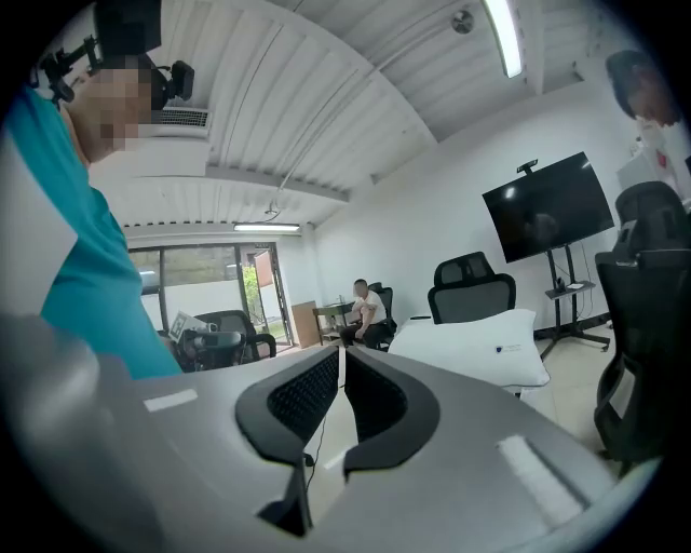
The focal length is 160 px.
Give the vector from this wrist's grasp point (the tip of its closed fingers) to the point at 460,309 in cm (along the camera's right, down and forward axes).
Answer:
(70.5, 16.9, 74.3)

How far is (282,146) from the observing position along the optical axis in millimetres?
1583

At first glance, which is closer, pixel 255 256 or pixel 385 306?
pixel 385 306

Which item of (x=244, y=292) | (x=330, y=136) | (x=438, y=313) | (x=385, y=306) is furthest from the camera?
(x=244, y=292)

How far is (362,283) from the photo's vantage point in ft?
7.42

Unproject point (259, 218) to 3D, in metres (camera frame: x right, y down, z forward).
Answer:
(-1.757, -1.118, 3.065)

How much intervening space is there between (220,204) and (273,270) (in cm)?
184.3

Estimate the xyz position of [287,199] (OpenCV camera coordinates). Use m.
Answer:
(-1.022, -1.322, 2.703)

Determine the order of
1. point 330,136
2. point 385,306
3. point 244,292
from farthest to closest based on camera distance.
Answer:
point 244,292, point 385,306, point 330,136

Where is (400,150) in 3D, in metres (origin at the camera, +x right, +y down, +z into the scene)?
(0.831, -1.830, 2.040)

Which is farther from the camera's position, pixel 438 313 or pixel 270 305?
pixel 270 305

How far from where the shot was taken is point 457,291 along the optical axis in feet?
2.82

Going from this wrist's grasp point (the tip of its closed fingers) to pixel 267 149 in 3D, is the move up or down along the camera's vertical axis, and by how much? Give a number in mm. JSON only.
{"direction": "up", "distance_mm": 1513}

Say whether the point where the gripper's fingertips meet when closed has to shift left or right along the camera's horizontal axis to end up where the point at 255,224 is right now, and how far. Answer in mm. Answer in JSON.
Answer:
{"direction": "left", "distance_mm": 1437}

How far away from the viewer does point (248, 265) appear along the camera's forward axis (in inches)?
132.22

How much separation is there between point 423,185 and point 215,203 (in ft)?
10.57

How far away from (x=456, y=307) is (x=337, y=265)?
8.759 ft

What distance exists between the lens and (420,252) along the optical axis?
7.110ft

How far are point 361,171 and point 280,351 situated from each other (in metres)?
3.98

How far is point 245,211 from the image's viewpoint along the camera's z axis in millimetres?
2642

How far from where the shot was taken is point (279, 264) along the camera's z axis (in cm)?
361.2

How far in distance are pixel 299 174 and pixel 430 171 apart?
1.88m

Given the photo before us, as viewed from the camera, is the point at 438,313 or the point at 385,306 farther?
the point at 385,306

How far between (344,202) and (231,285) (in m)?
2.89

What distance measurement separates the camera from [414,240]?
222.2cm

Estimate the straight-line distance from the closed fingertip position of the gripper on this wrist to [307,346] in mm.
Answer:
3736

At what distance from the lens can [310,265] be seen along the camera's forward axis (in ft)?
12.45
